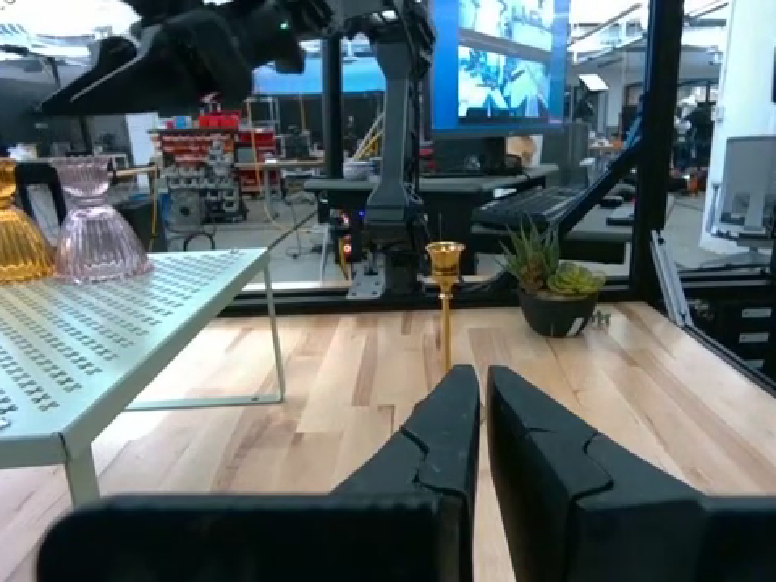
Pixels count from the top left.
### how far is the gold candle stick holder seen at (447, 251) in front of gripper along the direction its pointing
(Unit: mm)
297

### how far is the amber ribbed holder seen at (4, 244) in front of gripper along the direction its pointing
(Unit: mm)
266

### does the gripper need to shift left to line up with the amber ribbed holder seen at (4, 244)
yes

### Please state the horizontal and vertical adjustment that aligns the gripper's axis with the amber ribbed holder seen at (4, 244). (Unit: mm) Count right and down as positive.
(-321, 38)

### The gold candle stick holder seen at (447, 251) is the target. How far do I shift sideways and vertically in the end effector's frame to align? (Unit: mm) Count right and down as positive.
(-2, 51)

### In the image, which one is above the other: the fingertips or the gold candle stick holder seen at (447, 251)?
the gold candle stick holder seen at (447, 251)

